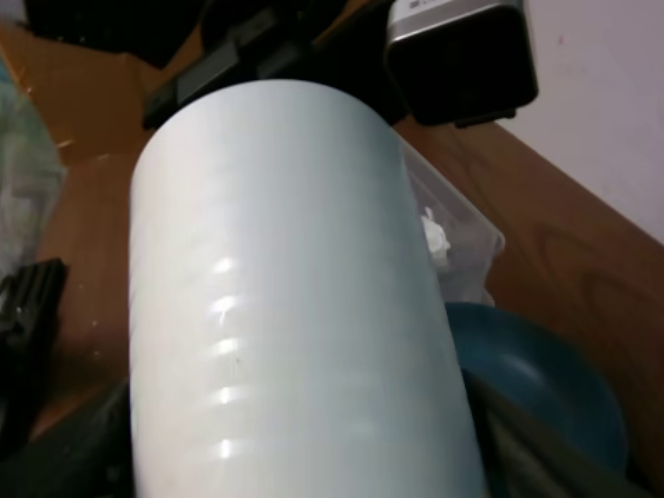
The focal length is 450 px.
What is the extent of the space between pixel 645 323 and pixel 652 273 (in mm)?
77

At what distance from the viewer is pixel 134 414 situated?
80 mm

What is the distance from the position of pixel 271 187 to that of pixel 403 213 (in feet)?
0.10

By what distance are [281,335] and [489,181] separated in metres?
0.67

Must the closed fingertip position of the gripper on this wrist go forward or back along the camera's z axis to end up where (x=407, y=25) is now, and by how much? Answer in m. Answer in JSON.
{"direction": "forward", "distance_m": 0.052}

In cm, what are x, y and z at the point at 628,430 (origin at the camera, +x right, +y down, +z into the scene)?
(24.4, 15.0, 39.3)

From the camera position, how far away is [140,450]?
0.248 feet

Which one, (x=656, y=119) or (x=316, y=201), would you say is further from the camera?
(x=656, y=119)

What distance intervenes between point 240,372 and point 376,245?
35 millimetres

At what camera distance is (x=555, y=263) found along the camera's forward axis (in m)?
0.55

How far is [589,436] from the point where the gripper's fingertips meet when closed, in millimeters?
351

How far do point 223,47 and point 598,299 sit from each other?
0.49m

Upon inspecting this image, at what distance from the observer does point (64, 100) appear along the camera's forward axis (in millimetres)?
841

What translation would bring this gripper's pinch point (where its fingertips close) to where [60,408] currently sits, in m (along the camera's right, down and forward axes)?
(-0.279, 0.136, 0.355)

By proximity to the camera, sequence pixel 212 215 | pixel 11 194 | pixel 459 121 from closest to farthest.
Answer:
pixel 212 215, pixel 459 121, pixel 11 194

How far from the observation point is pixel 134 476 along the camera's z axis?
0.08 m

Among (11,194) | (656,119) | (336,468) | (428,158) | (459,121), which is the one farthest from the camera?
(11,194)

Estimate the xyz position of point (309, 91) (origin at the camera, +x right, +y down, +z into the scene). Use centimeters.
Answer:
(-0.5, -3.4, 9.8)

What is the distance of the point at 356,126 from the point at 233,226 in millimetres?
37

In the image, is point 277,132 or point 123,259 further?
point 123,259

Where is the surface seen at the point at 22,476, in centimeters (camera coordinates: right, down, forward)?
(-4.2, 3.1, 5.7)

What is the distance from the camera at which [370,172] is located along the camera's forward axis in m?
0.10

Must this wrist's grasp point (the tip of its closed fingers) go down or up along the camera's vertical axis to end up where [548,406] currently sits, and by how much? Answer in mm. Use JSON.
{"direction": "down", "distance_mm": 99}

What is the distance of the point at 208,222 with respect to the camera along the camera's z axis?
0.276 ft

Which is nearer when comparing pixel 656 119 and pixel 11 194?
pixel 656 119

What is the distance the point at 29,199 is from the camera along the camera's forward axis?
3.218 feet

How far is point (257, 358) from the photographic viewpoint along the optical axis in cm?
7.0
